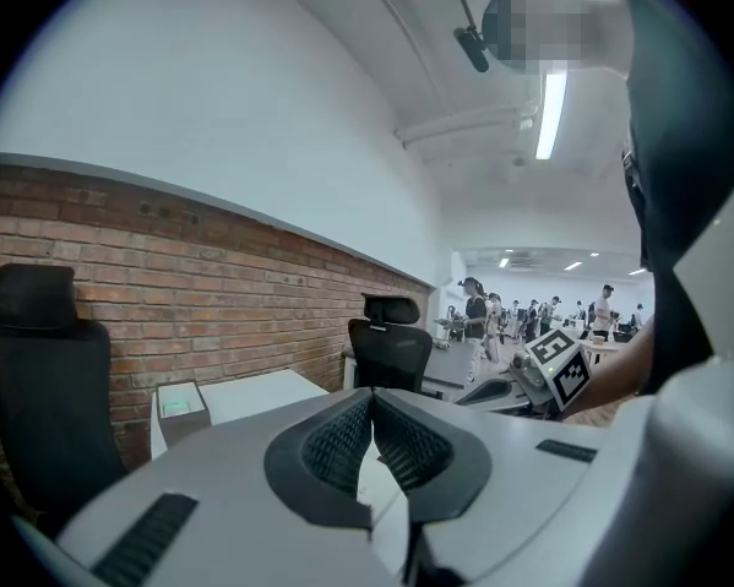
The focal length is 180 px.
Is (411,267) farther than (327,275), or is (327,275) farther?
(411,267)

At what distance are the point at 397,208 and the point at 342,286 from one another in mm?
933

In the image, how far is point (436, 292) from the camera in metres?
3.067

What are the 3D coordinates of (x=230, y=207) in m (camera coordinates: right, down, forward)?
(-0.520, -0.331, 0.584)

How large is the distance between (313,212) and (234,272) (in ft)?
1.512

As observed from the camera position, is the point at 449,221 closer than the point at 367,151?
No

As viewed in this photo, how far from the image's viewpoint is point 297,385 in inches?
28.39

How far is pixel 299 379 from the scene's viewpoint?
0.782 meters

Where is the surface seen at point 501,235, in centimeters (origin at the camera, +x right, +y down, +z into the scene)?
(210.0, -91.2, 245.4)

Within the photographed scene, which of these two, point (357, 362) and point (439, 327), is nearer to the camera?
point (357, 362)

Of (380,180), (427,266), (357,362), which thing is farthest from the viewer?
(427,266)

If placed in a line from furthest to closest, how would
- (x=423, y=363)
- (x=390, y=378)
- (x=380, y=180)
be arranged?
(x=380, y=180)
(x=390, y=378)
(x=423, y=363)

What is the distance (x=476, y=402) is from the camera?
223 mm

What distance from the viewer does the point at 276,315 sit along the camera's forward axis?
2.838ft

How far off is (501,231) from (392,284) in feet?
6.961

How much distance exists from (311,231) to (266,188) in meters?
0.286

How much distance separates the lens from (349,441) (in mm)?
80

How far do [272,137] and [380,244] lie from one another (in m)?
0.981

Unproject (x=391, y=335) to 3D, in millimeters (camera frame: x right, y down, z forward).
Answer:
(125, 214, 929)

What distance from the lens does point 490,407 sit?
0.654 ft

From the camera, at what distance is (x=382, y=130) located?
4.510ft

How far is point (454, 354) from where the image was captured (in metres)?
1.393

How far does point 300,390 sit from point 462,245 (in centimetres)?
303.5
